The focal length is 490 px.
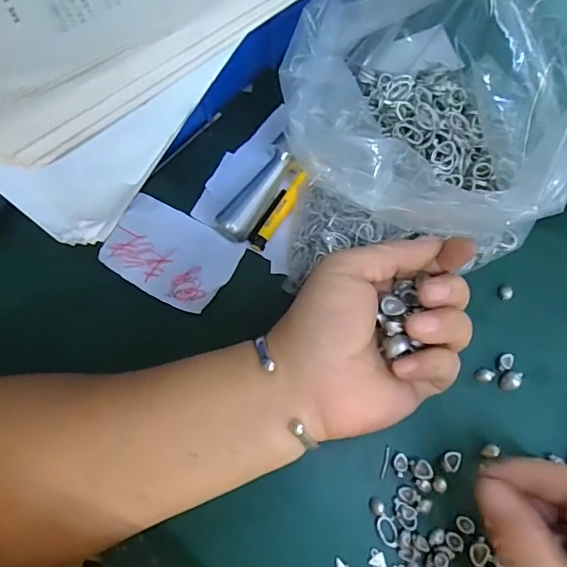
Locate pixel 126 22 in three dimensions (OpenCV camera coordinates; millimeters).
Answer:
(-66, -110, 205)

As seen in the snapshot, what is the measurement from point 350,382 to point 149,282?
5.36 inches

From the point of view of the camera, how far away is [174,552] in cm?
26.2

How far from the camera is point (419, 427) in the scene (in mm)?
278

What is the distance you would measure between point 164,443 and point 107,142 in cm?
13.3

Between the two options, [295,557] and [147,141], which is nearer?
[147,141]

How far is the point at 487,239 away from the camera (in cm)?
28.5

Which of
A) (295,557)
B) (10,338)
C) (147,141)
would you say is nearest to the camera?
(147,141)

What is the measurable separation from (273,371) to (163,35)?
0.490ft

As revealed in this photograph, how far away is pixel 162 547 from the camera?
26.2 centimetres

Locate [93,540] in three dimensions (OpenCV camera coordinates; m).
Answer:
(-0.086, 0.116, 0.220)

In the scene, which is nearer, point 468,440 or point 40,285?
point 468,440

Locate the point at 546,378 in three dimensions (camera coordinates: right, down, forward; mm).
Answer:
(155, 56, 285)

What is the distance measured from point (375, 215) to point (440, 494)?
0.160 m

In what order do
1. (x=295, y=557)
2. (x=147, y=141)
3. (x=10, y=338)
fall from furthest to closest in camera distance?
(x=10, y=338) > (x=295, y=557) > (x=147, y=141)

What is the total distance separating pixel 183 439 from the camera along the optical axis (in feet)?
0.699

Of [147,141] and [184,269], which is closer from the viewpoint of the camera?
[147,141]

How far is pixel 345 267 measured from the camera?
230 millimetres

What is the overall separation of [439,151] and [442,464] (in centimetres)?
17.3

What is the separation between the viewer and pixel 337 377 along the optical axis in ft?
0.712

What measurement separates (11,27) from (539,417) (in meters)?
0.330

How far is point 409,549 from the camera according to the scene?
0.859 ft

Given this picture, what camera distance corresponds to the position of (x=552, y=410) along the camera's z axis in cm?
28.2
